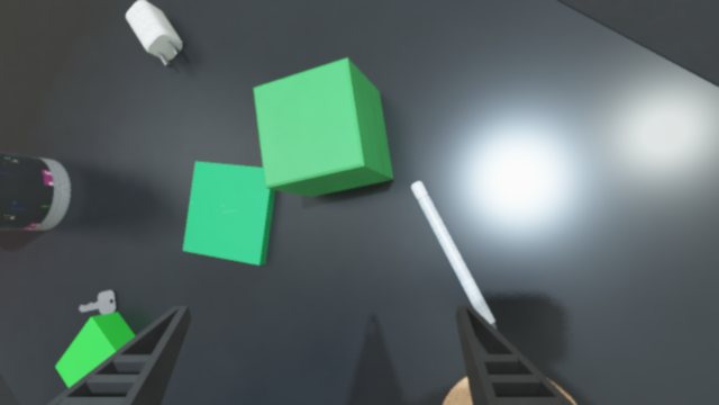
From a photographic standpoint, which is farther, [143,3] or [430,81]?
[143,3]

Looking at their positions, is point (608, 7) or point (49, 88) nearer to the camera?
point (49, 88)

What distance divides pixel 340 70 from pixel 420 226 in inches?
4.34

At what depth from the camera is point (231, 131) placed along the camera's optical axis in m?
0.33

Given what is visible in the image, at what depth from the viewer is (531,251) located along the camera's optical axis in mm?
253

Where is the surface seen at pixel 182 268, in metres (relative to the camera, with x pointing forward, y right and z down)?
(0.341, -0.142, 0.053)

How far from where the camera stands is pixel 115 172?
37.3cm

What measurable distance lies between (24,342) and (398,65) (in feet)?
1.38

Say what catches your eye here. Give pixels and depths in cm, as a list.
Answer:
- plug (154, 32): 33.2 cm
- pen (452, 252): 26.2 cm
- block (321, 131): 23.7 cm
- tile (229, 213): 32.0 cm
- key (103, 303): 36.2 cm

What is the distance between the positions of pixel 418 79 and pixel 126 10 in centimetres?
28.3

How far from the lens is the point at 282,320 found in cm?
30.7

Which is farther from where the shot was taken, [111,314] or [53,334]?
[53,334]

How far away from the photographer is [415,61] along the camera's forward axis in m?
0.29

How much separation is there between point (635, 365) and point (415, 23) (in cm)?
24.5

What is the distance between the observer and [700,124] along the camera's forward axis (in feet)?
0.75

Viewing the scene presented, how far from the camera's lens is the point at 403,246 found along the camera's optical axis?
11.02 inches

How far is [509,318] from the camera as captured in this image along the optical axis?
0.836 ft

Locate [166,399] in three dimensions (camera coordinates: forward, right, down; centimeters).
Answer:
(33.7, -15.3, 15.6)
